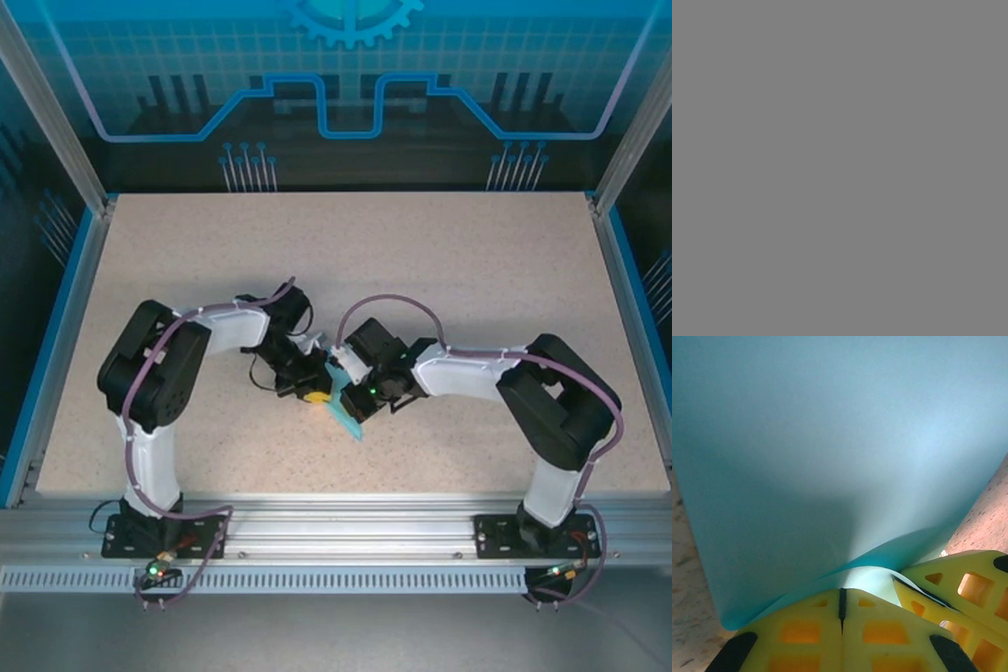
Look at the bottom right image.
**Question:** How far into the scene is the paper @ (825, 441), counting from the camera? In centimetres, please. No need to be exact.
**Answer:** 5

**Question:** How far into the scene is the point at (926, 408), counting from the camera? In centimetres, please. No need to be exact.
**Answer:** 6

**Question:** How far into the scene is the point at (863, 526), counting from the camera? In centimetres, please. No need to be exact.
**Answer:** 8

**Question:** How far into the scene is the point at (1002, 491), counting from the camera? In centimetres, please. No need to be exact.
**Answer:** 15

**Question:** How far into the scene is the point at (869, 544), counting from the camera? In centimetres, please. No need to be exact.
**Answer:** 9

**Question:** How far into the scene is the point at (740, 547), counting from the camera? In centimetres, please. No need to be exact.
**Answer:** 5

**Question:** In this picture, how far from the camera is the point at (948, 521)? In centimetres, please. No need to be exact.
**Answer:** 12

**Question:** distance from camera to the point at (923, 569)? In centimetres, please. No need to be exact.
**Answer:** 11

